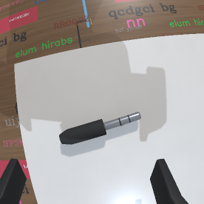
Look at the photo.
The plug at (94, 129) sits 0.125 metres from the camera.
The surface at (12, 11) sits 0.150 metres from the camera.
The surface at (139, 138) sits 0.136 metres from the camera.
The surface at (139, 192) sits 0.133 metres from the camera.
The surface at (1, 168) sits 0.142 metres from the camera.
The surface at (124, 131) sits 0.137 metres from the camera.
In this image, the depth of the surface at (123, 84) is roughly 0.139 metres.
